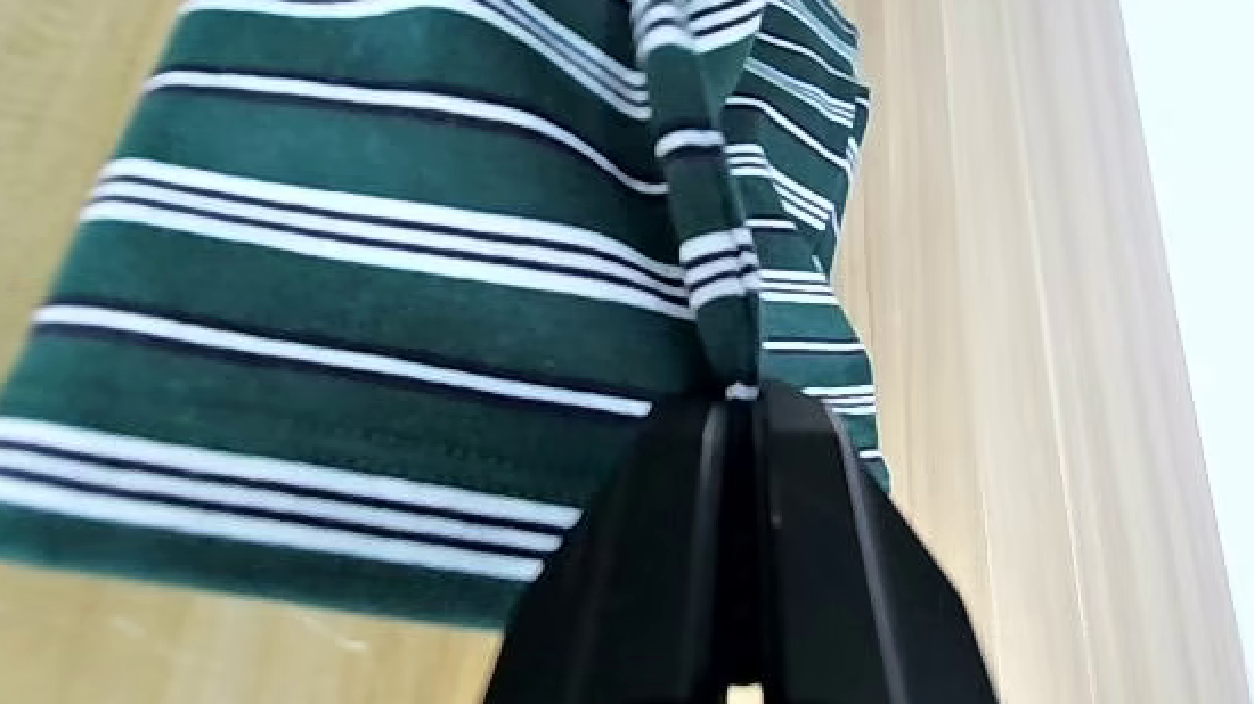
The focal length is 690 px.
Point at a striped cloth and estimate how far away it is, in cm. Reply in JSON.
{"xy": [377, 310], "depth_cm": 11.0}
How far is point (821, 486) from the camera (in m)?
0.069
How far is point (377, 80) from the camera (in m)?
0.120
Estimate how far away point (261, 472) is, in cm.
11.0
